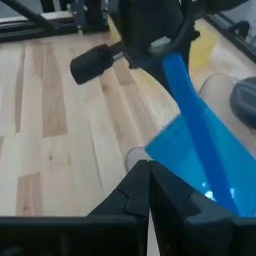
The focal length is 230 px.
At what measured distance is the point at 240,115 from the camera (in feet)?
1.523

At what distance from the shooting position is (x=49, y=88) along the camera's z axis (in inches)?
21.09

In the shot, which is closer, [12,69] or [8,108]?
[8,108]

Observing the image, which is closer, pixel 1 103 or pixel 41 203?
pixel 41 203

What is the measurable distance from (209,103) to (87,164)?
29.1 centimetres

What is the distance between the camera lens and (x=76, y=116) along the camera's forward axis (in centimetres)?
47.4

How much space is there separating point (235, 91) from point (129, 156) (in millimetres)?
271

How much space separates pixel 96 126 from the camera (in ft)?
1.491

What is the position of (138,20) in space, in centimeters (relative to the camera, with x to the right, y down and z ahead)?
(1.0, -9.3, 20.1)

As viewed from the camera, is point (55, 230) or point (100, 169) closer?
point (55, 230)

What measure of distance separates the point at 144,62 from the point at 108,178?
0.699ft

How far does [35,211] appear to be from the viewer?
0.341 meters

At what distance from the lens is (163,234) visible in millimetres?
78

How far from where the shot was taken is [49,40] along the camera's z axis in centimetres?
69.1

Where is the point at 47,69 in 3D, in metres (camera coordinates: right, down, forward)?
(-0.205, -0.147, 0.585)

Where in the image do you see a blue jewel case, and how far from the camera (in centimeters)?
[186,93], 23.8 centimeters

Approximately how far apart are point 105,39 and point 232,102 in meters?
0.408

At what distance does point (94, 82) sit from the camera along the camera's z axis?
54.8 centimetres
